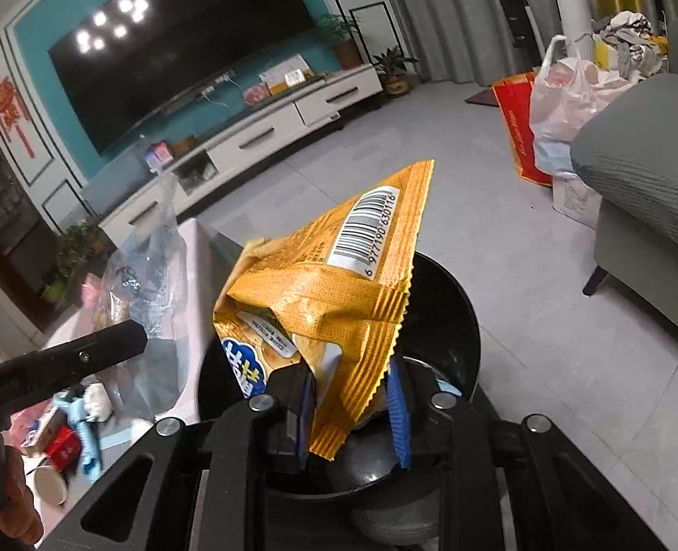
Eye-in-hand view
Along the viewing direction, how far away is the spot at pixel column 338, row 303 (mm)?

Roughly 99 mm

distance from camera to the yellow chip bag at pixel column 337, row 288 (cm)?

Roughly 10.1 cm

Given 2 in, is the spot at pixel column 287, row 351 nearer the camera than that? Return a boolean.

False

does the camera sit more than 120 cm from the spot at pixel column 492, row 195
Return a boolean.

False

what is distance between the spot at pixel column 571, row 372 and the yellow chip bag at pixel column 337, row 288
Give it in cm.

Roughly 60.5 cm

